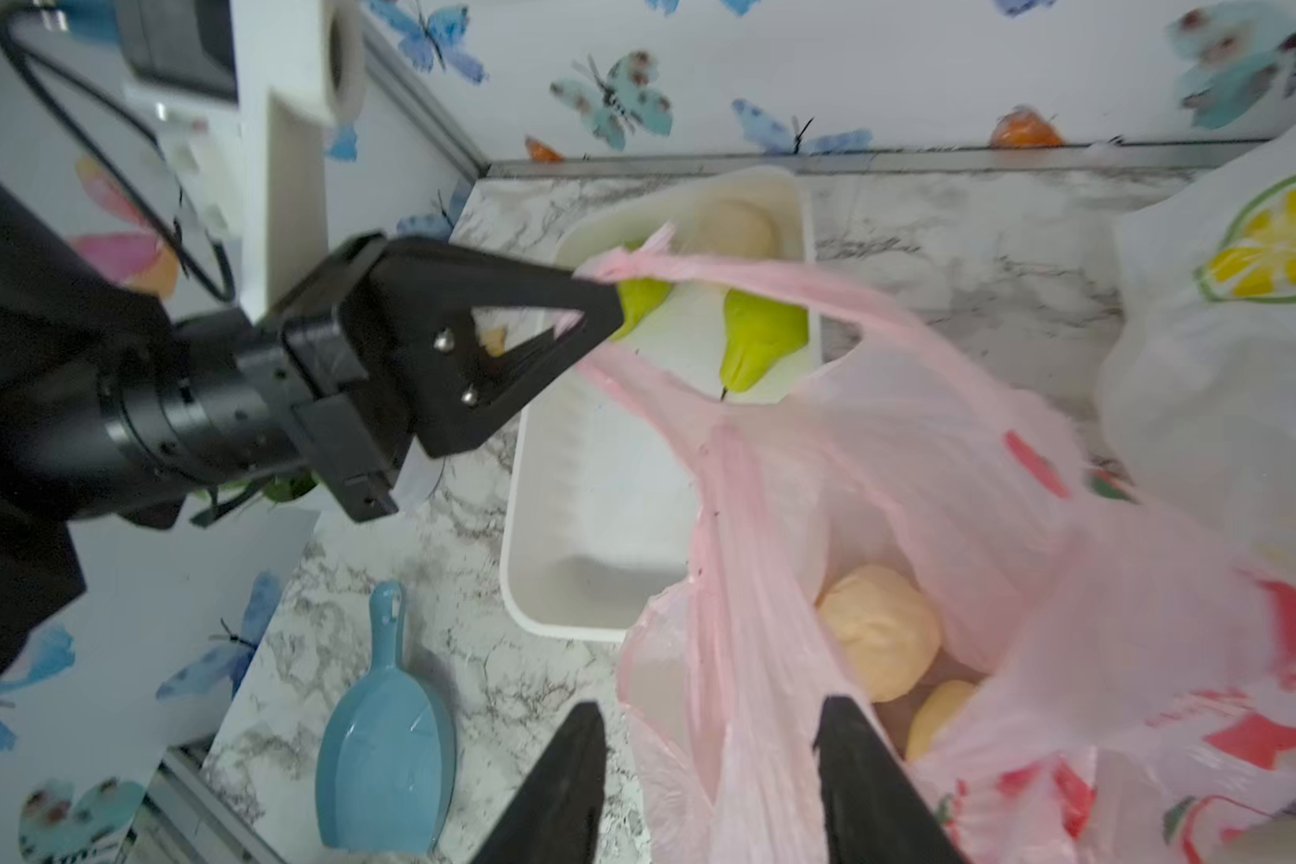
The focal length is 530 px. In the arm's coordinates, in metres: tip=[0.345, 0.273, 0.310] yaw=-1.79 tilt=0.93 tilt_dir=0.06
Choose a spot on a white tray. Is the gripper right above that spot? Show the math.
White tray: at (602, 491)
Going straight down, the gripper lands at: (852, 698)
Gap right in the picture ≈ -0.198 m
Gap up in the picture ≈ 0.152 m
Picture right, in the arm's axes = (cos(yaw), sin(yaw)) = (cos(-1.79), sin(-1.79)) = (-0.217, -0.976)
Picture up, in the arm's axes = (-sin(yaw), cos(yaw)) = (0.976, -0.217)
Move = gap right * picture right + gap up * picture up = -0.198 * (-0.217, -0.976) + 0.152 * (0.976, -0.217) = (0.191, 0.160) m
Goal = tip + move = (0.345, 0.273) + (0.191, 0.160) = (0.536, 0.433) m
Distance to move = sqrt(0.191^2 + 0.160^2) = 0.249 m
Lined up (within 0.02 m)? 0.249 >= 0.02, so no
